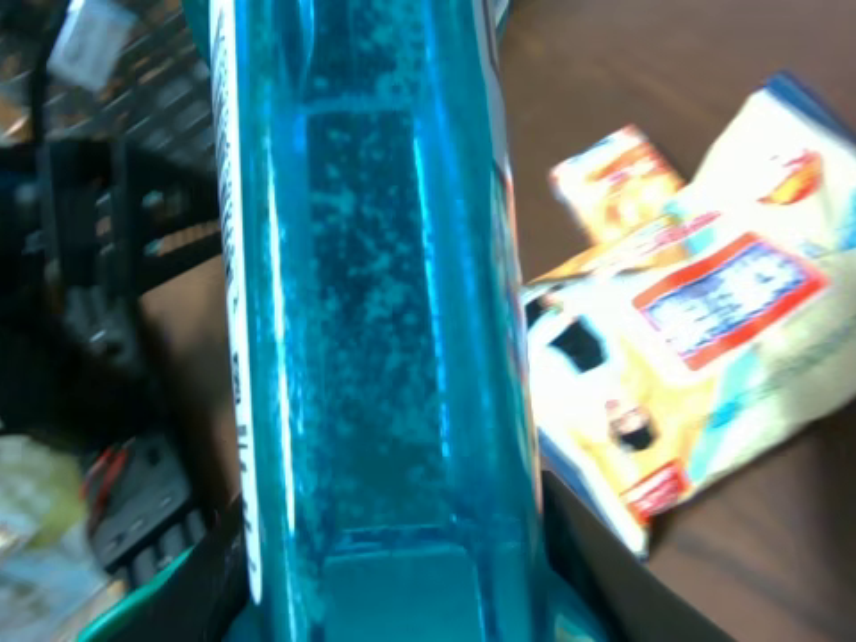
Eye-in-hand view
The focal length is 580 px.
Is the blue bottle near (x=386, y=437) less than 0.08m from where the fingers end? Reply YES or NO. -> YES.
